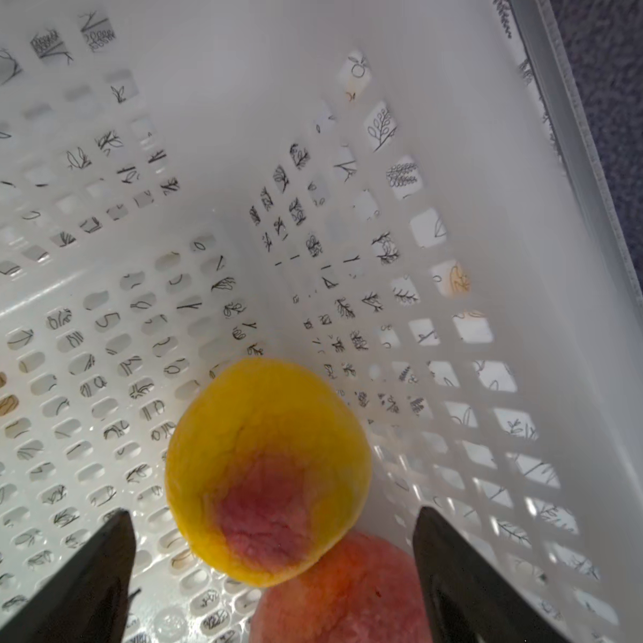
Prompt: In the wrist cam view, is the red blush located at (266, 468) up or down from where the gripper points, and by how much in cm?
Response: 1.2 cm up

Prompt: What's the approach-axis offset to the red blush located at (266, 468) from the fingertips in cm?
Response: 0.8 cm

